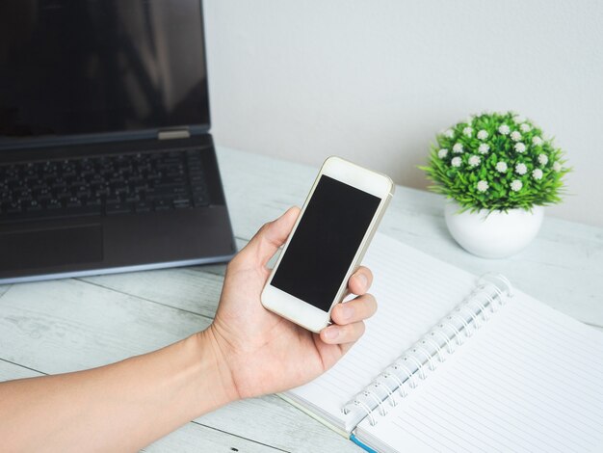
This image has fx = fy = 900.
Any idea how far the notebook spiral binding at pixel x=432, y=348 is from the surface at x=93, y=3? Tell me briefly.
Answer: My estimate is 42 centimeters.
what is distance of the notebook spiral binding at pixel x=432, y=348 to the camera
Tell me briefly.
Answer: 69 centimeters.
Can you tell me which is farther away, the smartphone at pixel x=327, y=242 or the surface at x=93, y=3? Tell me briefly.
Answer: I think the surface at x=93, y=3.
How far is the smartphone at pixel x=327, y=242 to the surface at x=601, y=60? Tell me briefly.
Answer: The distance is about 31 centimeters.
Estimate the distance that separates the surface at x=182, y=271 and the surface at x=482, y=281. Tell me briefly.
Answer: roughly 26 centimeters
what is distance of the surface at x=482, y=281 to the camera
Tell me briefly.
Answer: The camera is 74 centimeters from the surface at x=482, y=281.
